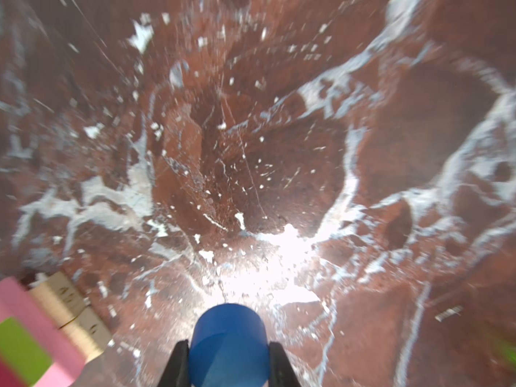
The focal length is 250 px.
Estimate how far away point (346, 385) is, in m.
0.175
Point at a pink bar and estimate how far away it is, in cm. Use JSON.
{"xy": [3, 301], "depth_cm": 11.8}
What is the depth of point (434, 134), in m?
0.139
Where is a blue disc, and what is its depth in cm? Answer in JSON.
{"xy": [229, 360], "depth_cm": 8.4}
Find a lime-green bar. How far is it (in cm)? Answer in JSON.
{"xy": [8, 338], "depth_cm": 11.1}
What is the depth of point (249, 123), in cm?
13.2
